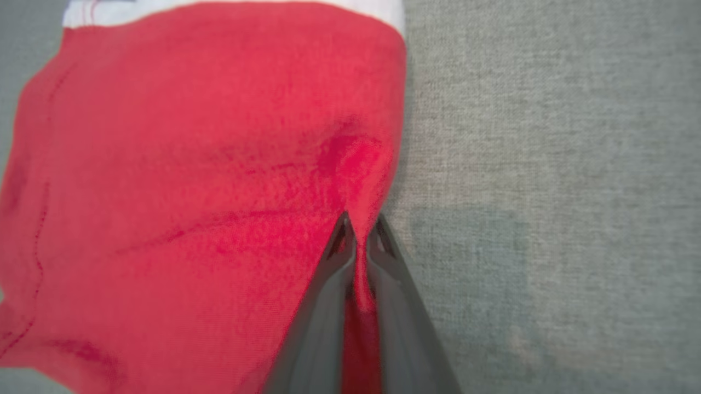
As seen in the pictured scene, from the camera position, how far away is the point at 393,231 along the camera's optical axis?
101 mm

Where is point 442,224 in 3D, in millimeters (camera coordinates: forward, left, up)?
(97, -33, -10)

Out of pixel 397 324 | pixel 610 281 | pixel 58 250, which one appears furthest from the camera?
pixel 58 250

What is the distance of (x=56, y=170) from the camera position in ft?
0.463

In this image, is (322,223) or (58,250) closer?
(322,223)

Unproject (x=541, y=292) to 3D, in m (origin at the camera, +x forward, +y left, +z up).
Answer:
(0.088, -0.063, -0.032)

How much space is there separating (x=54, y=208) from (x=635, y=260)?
10.19 inches

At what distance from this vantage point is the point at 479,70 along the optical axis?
3.93 inches

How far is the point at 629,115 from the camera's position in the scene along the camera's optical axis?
86mm

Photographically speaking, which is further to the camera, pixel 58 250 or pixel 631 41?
pixel 58 250

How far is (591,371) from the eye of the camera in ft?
0.271

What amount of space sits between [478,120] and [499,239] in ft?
0.141

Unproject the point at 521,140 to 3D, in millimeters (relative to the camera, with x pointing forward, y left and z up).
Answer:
(94, -60, 19)

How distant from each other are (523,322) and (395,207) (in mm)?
57

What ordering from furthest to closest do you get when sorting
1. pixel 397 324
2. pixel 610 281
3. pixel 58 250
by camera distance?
1. pixel 58 250
2. pixel 610 281
3. pixel 397 324

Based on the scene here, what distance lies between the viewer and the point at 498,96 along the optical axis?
9.7 cm

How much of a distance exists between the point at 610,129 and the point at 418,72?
2.70 inches

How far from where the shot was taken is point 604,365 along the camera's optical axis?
3.22 inches

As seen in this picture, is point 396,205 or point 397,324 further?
point 396,205

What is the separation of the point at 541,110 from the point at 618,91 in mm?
26

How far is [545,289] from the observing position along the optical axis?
0.088m

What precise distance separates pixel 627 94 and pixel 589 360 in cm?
9.0

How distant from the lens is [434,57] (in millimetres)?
105
